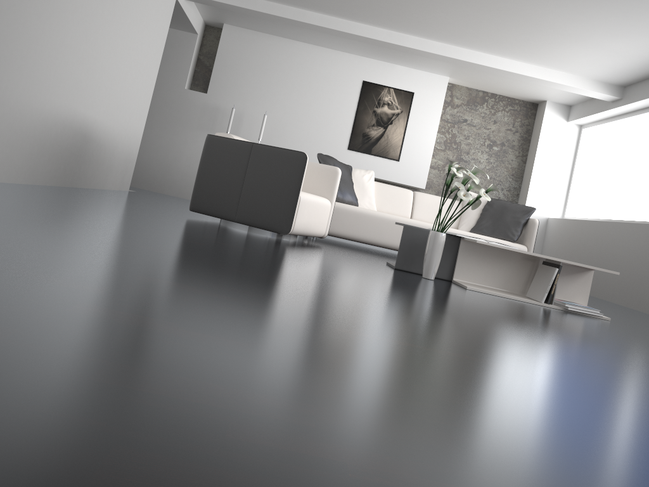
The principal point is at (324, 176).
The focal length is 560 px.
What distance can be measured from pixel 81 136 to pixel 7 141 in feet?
3.64

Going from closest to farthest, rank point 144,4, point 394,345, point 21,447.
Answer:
point 21,447, point 394,345, point 144,4

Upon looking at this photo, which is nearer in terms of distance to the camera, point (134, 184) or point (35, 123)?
point (35, 123)

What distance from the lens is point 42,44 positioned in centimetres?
367

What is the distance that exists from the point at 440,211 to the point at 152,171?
507cm

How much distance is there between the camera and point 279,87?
7.79 m

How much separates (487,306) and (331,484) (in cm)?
233

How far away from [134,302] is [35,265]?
13.1 inches

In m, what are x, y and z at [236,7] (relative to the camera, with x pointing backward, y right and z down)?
(-6.55, -1.03, -1.98)

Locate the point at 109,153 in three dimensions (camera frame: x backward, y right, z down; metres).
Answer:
(-5.37, -2.07, -0.22)

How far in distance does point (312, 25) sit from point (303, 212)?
3164 millimetres

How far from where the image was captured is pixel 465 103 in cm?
820

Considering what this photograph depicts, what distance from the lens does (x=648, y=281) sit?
5.44 meters

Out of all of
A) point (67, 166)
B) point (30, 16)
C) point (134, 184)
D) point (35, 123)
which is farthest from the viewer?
point (134, 184)

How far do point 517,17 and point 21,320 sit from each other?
17.5 ft

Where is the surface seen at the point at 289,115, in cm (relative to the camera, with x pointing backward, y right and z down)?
(-778, -48, -86)

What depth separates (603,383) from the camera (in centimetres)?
152

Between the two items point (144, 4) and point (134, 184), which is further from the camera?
point (134, 184)

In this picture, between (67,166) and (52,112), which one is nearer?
(52,112)

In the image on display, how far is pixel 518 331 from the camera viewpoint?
7.03 feet

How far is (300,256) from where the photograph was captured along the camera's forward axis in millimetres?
3172

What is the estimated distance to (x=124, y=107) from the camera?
18.0 feet

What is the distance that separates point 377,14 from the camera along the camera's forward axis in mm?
6147
